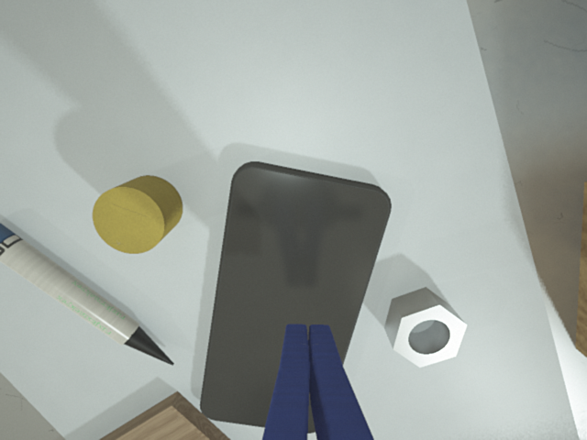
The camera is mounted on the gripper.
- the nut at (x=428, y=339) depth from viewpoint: 0.170 m
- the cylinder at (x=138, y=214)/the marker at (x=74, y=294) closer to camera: The cylinder
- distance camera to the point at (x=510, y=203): 0.154 m
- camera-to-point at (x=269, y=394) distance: 0.181 m
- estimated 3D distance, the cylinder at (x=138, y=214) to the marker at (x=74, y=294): 0.064 m
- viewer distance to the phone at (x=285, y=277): 0.157 m
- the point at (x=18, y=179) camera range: 0.149 m
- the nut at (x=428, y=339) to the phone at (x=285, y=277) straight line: 0.084 m
